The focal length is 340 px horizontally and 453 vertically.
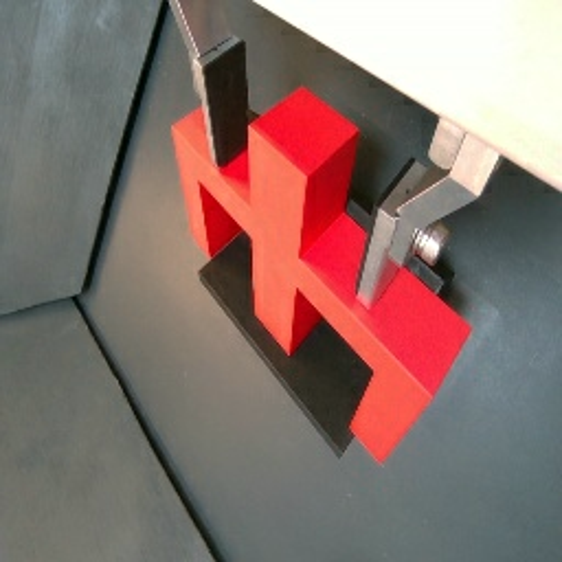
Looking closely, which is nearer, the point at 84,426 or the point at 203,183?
the point at 203,183

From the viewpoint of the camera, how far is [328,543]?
221 millimetres

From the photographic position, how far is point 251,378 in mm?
249

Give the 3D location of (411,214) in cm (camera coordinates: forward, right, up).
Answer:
(10.2, 4.1, 1.5)

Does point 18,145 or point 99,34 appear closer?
point 99,34

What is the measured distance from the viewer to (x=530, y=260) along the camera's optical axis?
15.9 cm

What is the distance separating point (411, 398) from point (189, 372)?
19.9 centimetres

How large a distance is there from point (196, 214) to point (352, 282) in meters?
0.110

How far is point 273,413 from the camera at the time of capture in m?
0.240

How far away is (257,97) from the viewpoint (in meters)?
0.236

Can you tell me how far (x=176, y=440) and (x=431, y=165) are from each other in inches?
9.90

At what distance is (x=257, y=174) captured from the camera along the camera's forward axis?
0.450 ft

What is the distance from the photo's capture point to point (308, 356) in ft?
0.644

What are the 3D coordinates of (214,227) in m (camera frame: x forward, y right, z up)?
(0.214, -0.038, 0.025)

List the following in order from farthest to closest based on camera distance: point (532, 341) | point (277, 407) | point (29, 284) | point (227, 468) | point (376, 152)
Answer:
point (29, 284), point (227, 468), point (277, 407), point (376, 152), point (532, 341)

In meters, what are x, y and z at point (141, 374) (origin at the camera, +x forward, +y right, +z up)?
(0.316, -0.123, -0.065)

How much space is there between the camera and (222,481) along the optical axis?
26.8 centimetres

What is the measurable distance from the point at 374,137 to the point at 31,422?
34.2cm

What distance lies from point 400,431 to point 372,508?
0.275 feet

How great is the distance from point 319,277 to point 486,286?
93mm

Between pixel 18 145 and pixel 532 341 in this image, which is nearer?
pixel 532 341

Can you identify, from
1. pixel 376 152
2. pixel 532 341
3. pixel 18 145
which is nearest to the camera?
pixel 532 341

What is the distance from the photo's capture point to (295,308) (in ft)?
0.549
